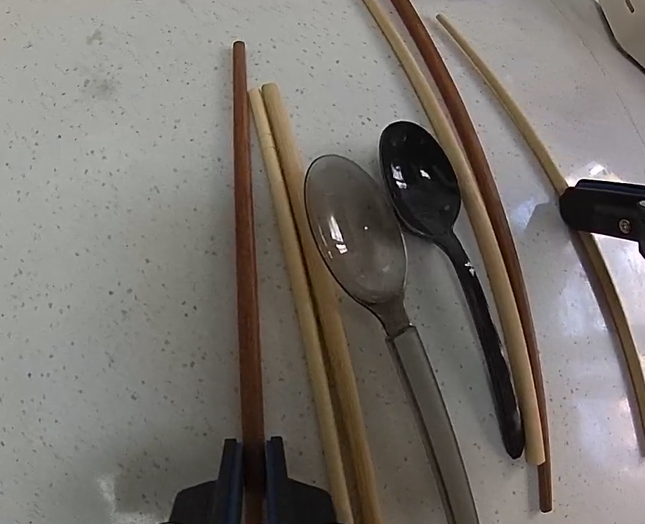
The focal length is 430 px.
**Question:** Assess if point (117, 473) is at a larger distance from the camera than point (441, 12). (Y/N)
**Answer:** N

**Question:** Is it point (420, 377) or point (268, 17) that's farther from the camera?
**Answer:** Point (268, 17)

**Question:** What's the range from the camera to point (391, 4)?
**Answer:** 19.0cm

**Question:** Taking 11cm as the threshold, is point (205, 5) beyond it from the camera? (Y/N)
**Answer:** Y

